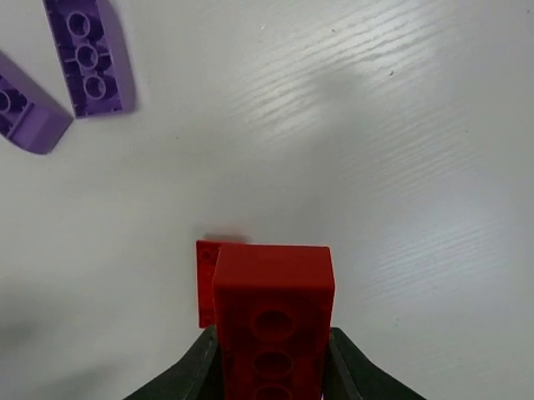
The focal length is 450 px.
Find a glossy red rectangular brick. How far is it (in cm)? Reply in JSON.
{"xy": [273, 291], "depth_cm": 11.6}
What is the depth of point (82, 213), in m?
0.301
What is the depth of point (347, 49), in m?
0.247
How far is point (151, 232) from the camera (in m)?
0.301
